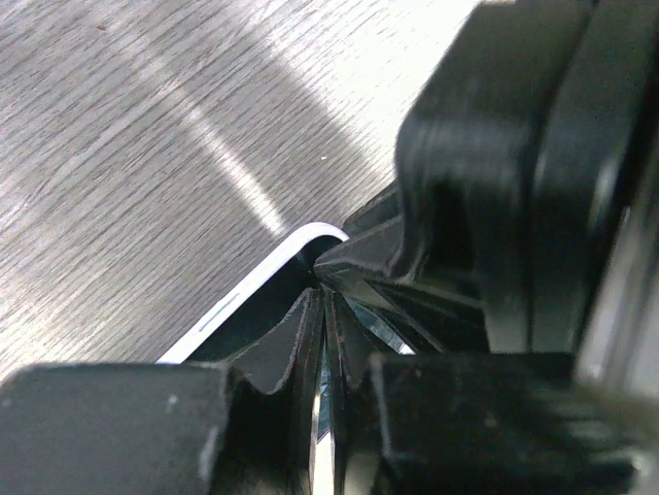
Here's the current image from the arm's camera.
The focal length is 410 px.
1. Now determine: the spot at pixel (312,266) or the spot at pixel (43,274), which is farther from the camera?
The spot at pixel (312,266).
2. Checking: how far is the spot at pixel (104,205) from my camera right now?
0.125 m.
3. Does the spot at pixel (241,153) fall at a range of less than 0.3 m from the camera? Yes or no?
Yes.
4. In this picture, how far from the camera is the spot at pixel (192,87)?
0.127 m.
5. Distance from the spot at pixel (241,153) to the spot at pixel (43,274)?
0.072 m.
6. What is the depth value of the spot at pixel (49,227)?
0.121 m.
